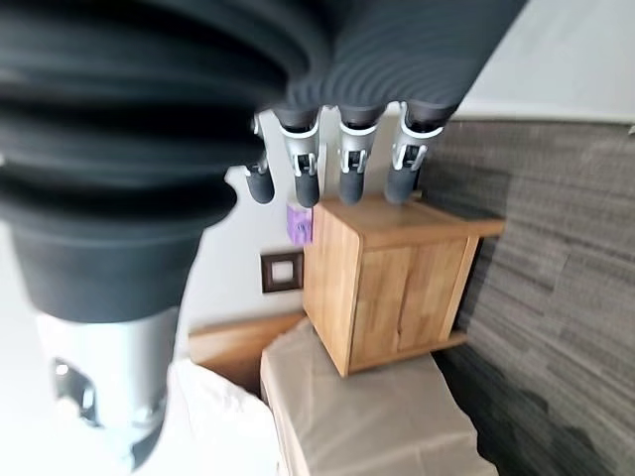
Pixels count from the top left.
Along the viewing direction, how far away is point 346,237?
70.0 cm
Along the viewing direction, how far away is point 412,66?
7.1 cm
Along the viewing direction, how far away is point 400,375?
82.7 cm
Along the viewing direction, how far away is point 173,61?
4.7 cm
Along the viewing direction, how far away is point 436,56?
6.9 cm
